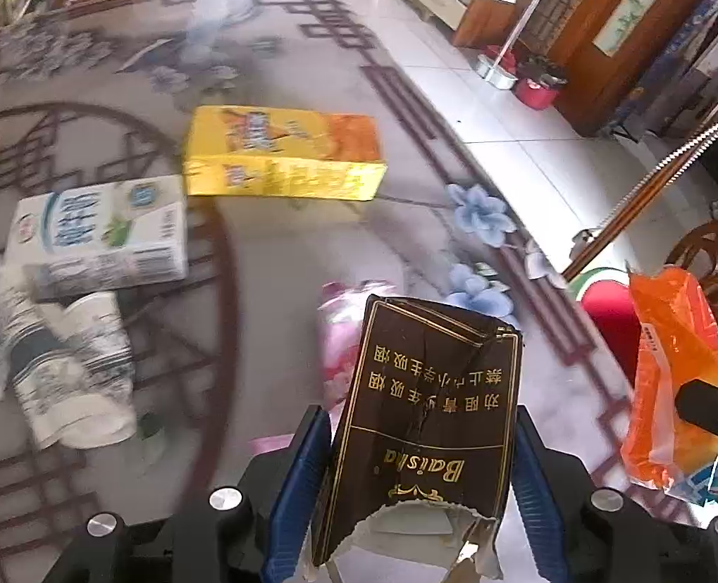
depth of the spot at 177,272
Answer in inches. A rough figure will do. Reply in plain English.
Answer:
Relative to the camera, the spot at 177,272 sits at a depth of 9 inches.
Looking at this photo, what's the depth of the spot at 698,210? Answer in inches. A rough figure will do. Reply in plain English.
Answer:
The spot at 698,210 is at a depth of 84 inches.
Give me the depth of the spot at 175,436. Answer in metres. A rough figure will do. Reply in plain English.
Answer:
The estimated depth of the spot at 175,436 from the camera is 0.20 metres.
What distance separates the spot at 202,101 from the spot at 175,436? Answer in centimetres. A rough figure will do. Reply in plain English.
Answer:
distance from the spot at 202,101 to the spot at 175,436 is roughly 27 centimetres
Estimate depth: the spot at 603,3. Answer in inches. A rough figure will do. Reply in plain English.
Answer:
The spot at 603,3 sits 62 inches from the camera.
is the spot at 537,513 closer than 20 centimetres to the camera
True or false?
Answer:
true
